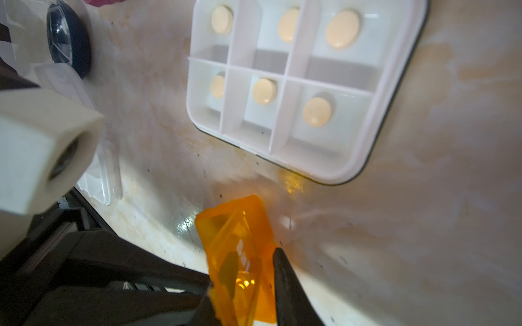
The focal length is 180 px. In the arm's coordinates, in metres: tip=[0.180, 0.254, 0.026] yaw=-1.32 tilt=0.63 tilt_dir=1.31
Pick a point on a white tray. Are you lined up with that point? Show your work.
White tray: pixel (354, 76)
Where the gripper would land if it went straight down: (257, 263)
Offset right in the image ≈ 0.036 m
Offset up in the image ≈ 0.085 m
Image right, in the arm's axes = (cos(yaw), sin(yaw)) = (cos(-1.32), sin(-1.32)) = (0.248, -0.969)
Image up, in the arm's axes = (-sin(yaw), cos(yaw)) = (0.969, 0.248)
Move = offset right × image right + offset up × image up = 0.036 × (0.248, -0.969) + 0.085 × (0.969, 0.248) = (0.091, -0.014) m
Target = tip + move = (0.180, 0.254) + (0.091, -0.014) = (0.271, 0.240) m
Distance to move = √(0.091² + (-0.014)²) = 0.092 m
Lined up (within 0.02 m)? 0.092 ≥ 0.02, so no
